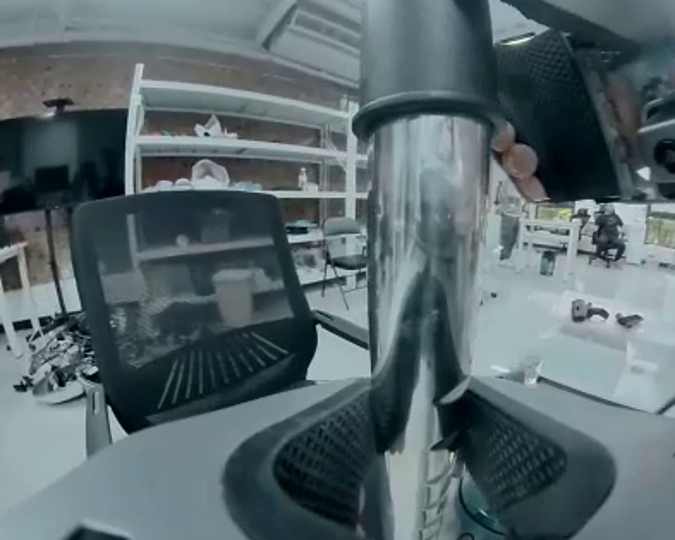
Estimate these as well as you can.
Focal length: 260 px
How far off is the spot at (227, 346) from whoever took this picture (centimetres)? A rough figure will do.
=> 62 centimetres.
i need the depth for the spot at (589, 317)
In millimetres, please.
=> 984 millimetres.
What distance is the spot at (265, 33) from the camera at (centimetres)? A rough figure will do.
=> 236 centimetres.
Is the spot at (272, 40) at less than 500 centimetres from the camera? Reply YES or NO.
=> YES.
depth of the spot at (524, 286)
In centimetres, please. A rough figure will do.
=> 285 centimetres.
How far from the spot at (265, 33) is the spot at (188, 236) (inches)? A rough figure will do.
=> 123 inches.
